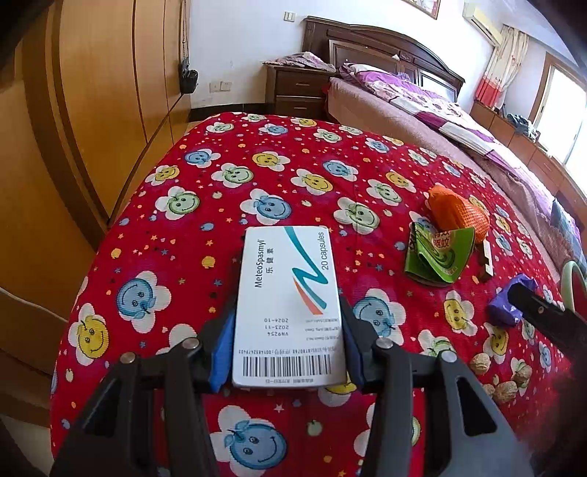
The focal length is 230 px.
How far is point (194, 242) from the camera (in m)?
0.14
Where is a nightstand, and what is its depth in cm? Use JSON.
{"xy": [297, 92], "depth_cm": 137.3}
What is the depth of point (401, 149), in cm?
29.7
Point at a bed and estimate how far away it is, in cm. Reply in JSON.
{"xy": [422, 121], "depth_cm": 91.0}
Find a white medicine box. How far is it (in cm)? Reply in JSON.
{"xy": [290, 305], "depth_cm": 10.0}
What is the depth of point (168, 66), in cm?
74.9
